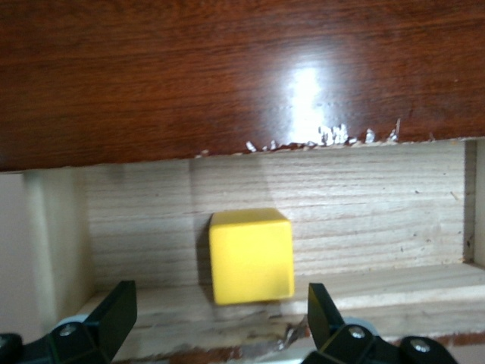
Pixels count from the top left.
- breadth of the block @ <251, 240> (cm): 5.1
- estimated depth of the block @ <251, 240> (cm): 18.1
